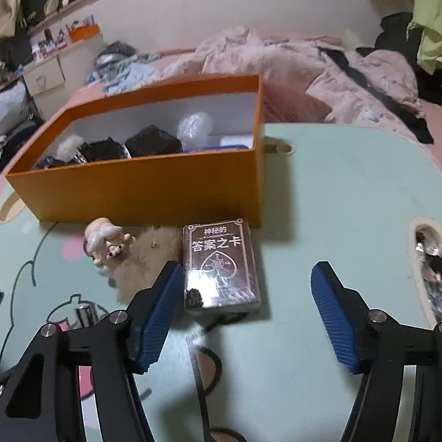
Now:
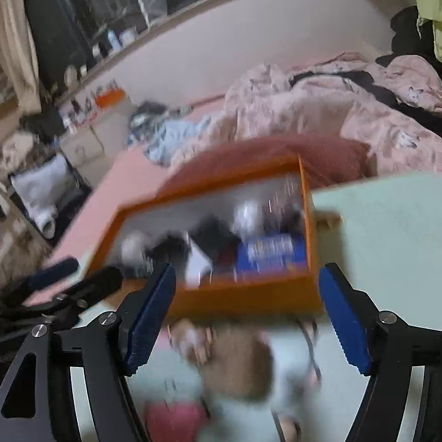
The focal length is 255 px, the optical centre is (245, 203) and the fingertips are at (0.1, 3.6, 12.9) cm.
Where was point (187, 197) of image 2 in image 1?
[135, 105]
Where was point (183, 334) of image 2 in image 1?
[98, 230]
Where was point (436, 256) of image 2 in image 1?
[389, 198]
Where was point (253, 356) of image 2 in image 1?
[176, 255]
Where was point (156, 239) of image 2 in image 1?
[95, 142]
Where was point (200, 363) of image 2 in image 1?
[111, 256]
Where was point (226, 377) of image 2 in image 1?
[142, 277]
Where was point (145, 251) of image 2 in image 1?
[81, 149]
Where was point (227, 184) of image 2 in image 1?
[178, 95]
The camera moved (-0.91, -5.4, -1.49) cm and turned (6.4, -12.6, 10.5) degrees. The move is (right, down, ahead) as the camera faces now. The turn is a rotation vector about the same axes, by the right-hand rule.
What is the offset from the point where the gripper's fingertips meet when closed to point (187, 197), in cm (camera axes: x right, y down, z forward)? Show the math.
Same point in image 1: (135, 105)
Lens distortion: too large to triangulate
Estimated depth ≈ 27.8 cm
Right of the camera = (x − centre x) × depth / focal length = (187 − 245) × 27.8 / 255 = -6.3 cm
Down from the camera = (y − centre y) × depth / focal length = (197 − 203) × 27.8 / 255 = -0.7 cm
From the fingertips = (right, down, depth) − fingertips = (-6.3, -0.7, 27.8) − (0.1, 3.6, 12.9) = (-6.4, -4.3, 14.9) cm
Would closing now pinch that exact spot? no
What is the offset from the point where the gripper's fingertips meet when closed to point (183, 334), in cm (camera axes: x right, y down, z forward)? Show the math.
Same point in image 1: (98, 230)
Lens distortion: too large to triangulate
Estimated depth ≈ 16.8 cm
Right of the camera ≈ -4.6 cm
Down from the camera ≈ 9.7 cm
From the fingertips = (right, down, depth) − fingertips = (-4.6, 9.7, 16.8) − (0.1, 3.6, 12.9) = (-4.7, 6.1, 3.9) cm
Would closing now pinch that exact spot? no
